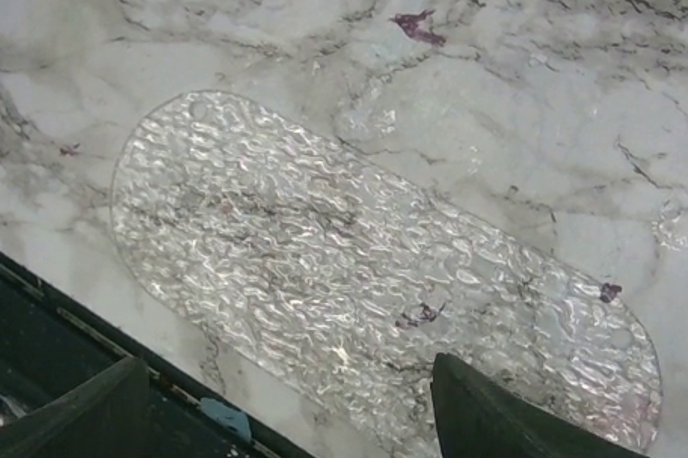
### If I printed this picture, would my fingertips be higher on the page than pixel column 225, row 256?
No.

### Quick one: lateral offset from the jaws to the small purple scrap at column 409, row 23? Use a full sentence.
The sideways correction needed to align the end effector with the small purple scrap at column 409, row 23 is 5.2 centimeters right.

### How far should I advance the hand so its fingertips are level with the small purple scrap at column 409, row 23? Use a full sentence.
Along the tool axis, the small purple scrap at column 409, row 23 sits beyond the tool tip by 19.1 centimeters.

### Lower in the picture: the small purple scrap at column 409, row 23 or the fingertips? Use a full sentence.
The fingertips are lower in the picture.

